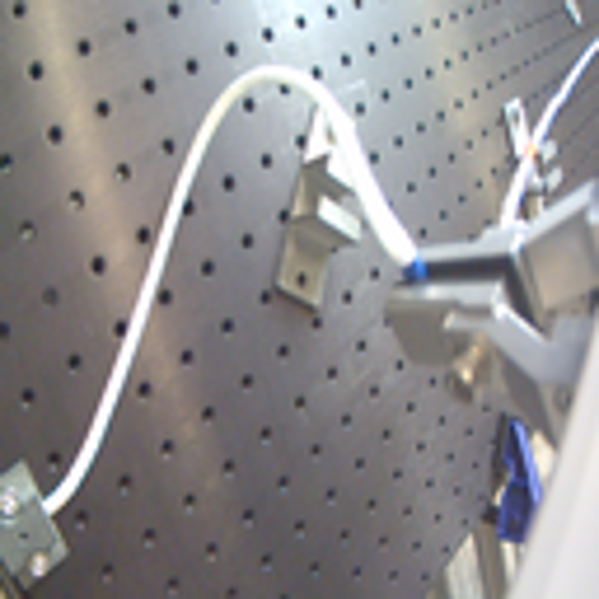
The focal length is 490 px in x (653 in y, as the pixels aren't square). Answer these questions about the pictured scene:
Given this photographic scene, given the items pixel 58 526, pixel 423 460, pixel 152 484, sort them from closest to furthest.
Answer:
pixel 58 526 → pixel 152 484 → pixel 423 460

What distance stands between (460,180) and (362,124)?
0.099 meters

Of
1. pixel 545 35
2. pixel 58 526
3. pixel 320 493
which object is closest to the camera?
pixel 58 526

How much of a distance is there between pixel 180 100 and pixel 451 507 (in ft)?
0.928

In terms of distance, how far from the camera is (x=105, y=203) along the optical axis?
0.210m

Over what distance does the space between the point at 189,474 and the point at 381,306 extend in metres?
0.141

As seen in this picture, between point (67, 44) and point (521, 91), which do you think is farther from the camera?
point (521, 91)

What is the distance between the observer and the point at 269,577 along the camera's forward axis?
25.9 centimetres

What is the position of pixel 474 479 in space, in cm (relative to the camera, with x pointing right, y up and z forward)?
(13.5, -10.5, 36.5)

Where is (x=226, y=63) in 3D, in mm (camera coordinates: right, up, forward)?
(-40, 94, 244)

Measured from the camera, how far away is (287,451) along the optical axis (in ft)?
0.873

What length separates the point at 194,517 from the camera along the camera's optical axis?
0.235 metres

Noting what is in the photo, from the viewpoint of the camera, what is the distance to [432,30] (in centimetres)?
33.5

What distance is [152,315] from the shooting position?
0.223 metres

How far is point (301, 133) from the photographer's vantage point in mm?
271

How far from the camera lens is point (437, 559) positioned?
13.40 inches

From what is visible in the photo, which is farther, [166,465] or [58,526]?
[166,465]

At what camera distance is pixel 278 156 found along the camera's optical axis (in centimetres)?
26.1

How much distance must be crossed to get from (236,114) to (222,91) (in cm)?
1.2

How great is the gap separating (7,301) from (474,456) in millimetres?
329

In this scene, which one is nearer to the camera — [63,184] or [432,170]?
[63,184]

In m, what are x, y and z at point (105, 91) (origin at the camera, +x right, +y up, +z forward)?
(-0.092, 0.074, 0.208)

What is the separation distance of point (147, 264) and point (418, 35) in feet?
0.760
